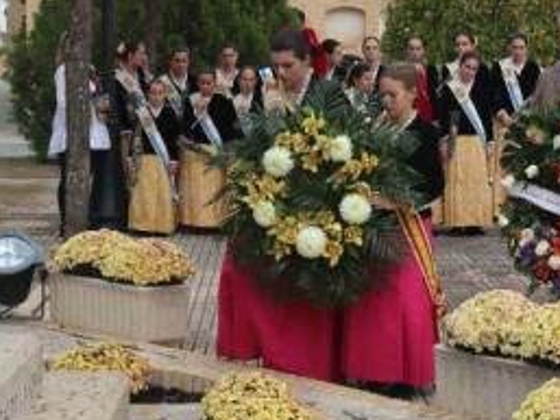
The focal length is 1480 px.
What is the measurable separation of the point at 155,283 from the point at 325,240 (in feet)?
6.26

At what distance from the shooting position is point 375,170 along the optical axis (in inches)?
302

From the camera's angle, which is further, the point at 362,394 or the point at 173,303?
the point at 173,303

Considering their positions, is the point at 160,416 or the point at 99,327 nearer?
the point at 160,416

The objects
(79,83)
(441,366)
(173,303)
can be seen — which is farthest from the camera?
(79,83)

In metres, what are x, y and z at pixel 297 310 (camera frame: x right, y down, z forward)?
(0.09, 0.54, 7.95)

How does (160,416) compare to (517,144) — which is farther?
(517,144)

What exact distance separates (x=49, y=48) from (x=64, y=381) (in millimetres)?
18654

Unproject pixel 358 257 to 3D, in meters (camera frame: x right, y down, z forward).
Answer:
(0.40, 0.25, 7.61)

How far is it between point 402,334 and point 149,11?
15.3 meters

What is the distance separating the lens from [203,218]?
15977mm

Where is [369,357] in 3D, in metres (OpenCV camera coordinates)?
(0.47, 0.78, 7.83)

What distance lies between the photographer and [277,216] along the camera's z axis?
7585mm

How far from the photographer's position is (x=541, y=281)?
30.5 ft

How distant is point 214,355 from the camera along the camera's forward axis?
8.89 m

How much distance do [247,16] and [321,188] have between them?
18.2m

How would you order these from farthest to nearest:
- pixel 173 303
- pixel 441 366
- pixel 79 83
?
1. pixel 79 83
2. pixel 173 303
3. pixel 441 366

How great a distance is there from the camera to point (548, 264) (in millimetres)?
9132

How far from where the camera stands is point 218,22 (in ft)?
82.5

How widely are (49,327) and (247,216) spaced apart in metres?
2.25

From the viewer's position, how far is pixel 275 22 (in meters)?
26.2

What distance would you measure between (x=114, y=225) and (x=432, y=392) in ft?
26.6

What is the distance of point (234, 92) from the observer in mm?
16041
